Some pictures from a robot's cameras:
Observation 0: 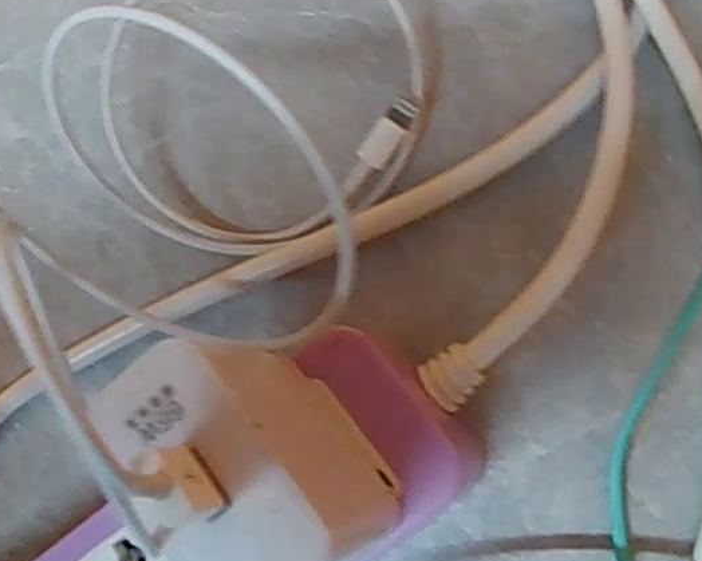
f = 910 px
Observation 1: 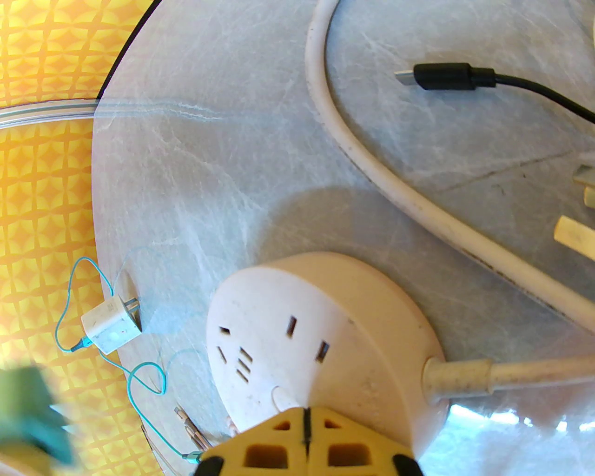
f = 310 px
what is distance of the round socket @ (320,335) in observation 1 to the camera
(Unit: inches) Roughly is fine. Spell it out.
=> Three inches
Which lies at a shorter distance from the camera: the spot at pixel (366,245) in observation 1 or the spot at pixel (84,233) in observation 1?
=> The spot at pixel (366,245) in observation 1
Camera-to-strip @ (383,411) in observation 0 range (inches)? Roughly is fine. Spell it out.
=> Eight inches
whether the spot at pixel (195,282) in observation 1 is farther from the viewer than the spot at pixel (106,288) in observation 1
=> Nope
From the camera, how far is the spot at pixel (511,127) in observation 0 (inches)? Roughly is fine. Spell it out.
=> Nine inches
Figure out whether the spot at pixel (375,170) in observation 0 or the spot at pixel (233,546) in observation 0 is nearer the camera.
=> The spot at pixel (233,546) in observation 0
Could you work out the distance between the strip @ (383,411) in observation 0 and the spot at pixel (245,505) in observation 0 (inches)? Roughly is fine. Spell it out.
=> Two inches
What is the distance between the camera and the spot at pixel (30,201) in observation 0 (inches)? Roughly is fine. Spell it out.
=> Ten inches
